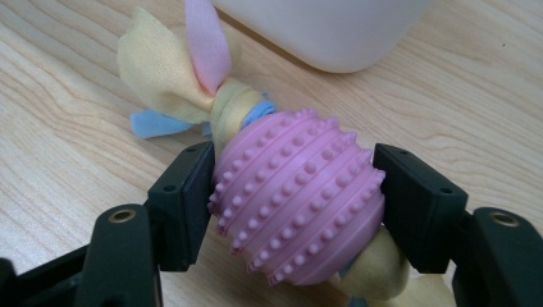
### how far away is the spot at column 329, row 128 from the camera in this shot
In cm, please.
I'd say 8 cm.

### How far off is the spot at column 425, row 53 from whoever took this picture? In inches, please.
Approximately 7 in.

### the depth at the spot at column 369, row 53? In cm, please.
I'd say 13 cm.

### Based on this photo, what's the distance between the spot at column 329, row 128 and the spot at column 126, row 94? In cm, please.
My estimate is 10 cm.

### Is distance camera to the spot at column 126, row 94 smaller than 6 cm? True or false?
False

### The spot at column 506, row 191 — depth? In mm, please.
Looks like 144 mm.

